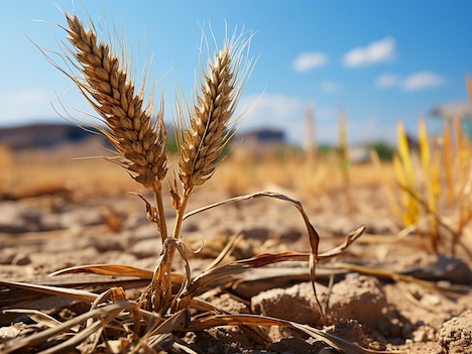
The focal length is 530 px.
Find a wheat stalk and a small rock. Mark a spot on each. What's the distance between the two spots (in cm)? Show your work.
Wheat stalk: at (120, 111), depth ≈ 24.4 cm
Small rock: at (443, 269), depth ≈ 43.4 cm
Offset in the image plane ≈ 25.0 cm
Depth offset = 43.4 − 24.4 = 19.0 cm
Straight-line distance = √(offset in the image plane² + depth offset²) = √(25.0² + 19.0²) = 31.4 cm
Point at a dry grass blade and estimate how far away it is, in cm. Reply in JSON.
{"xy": [259, 262], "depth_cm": 27.6}
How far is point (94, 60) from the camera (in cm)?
24.0
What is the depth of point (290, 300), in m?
0.332
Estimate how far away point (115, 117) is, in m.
0.245
